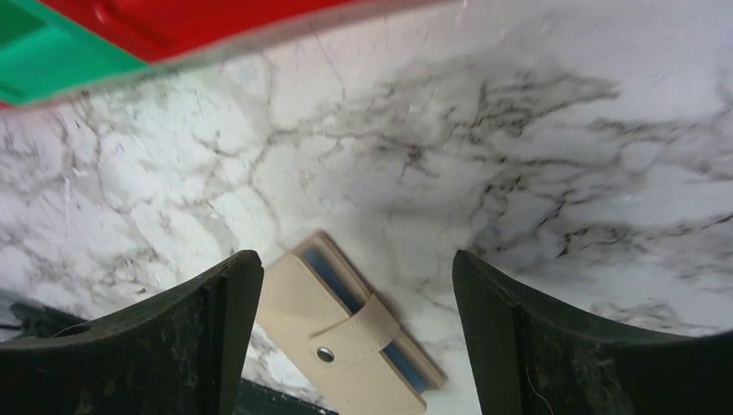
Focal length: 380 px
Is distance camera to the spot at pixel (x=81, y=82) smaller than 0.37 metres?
yes

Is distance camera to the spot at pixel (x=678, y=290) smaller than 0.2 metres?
yes

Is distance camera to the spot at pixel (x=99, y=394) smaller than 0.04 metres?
no

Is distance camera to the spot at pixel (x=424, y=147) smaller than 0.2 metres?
yes

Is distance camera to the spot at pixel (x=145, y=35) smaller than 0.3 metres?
yes

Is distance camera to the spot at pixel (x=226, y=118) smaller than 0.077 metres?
no

